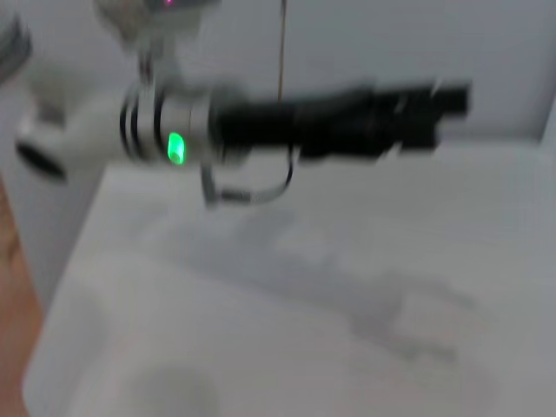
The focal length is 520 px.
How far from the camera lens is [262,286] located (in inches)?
19.19

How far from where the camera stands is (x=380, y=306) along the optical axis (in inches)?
18.70

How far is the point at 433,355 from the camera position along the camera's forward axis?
0.43 m

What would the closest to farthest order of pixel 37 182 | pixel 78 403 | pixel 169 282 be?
1. pixel 78 403
2. pixel 169 282
3. pixel 37 182

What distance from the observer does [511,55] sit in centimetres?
68.4

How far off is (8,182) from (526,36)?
70.6cm

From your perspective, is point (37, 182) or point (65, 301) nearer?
point (65, 301)

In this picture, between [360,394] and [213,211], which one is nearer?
[360,394]

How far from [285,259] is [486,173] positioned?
1.065 ft

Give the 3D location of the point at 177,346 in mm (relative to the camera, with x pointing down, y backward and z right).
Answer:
(109, -421, -85)

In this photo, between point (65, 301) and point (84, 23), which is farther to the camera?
point (84, 23)

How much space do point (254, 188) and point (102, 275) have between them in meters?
0.21

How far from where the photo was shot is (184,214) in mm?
575

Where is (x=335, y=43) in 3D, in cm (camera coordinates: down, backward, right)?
(-20.5, -65.1, 6.4)

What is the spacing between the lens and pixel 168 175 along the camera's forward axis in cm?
63.7

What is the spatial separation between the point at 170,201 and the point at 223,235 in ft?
0.28

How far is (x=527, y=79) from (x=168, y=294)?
55.0cm

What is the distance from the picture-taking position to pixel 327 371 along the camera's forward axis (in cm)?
41.0

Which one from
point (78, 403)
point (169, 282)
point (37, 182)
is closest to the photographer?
point (78, 403)

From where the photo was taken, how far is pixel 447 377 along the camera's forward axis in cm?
41.3

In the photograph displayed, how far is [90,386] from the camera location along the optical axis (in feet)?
1.26

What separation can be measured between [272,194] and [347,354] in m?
0.24

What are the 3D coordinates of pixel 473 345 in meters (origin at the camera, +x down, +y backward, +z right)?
(0.113, -0.441, 0.157)
